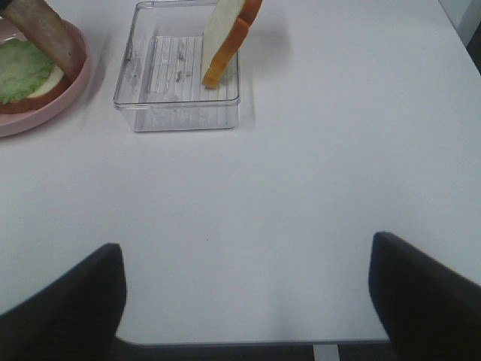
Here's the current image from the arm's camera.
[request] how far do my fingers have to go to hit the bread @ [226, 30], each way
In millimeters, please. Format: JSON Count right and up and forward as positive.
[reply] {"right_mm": -8, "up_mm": 65, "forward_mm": 339}
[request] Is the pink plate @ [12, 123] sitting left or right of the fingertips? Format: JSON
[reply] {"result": "left"}
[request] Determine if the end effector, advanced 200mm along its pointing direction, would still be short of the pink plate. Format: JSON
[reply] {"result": true}
